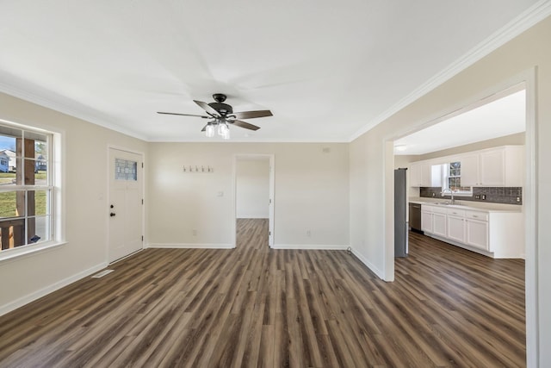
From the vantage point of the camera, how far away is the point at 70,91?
2375 mm

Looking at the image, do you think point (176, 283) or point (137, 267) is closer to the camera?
point (176, 283)

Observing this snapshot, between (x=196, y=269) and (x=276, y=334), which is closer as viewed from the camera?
(x=276, y=334)

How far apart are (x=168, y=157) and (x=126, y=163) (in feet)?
2.71

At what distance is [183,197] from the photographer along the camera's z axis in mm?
4641

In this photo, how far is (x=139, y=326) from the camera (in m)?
2.05

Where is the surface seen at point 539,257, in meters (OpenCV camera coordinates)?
(1.61, 0.45, 1.23)

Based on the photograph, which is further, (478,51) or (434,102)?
(434,102)

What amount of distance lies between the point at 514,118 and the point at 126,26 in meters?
5.16

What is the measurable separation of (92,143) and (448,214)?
295 inches

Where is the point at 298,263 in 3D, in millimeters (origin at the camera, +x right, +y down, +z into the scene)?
(423, 1468, 3740)

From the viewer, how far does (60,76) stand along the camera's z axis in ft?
6.70

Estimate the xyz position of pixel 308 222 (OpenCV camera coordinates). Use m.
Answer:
(0.76, 0.88, 4.60)

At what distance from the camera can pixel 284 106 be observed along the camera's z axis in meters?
2.74

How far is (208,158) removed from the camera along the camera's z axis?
4.67 m

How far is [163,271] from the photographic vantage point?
3350 millimetres

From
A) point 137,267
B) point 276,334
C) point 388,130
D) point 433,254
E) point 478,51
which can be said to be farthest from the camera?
point 433,254

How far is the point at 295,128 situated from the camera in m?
3.81

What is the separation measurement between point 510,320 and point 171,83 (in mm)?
4398

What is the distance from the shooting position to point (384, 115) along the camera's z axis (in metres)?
3.00

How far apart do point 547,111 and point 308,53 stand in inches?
60.7

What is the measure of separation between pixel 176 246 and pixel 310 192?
3304mm

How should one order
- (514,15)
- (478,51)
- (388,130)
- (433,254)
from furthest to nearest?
(433,254) > (388,130) > (478,51) > (514,15)
